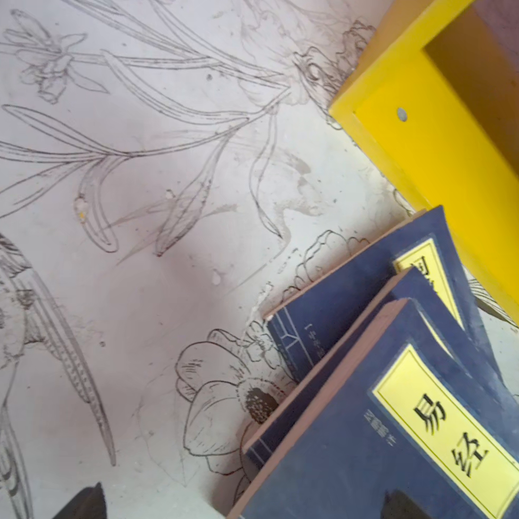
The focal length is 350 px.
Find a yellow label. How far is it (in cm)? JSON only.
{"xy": [446, 430], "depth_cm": 17.7}
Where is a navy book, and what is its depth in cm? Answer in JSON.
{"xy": [403, 426], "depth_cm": 17.2}
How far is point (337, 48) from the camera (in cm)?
24.4
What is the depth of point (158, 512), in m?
0.15
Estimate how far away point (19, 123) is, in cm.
15.0
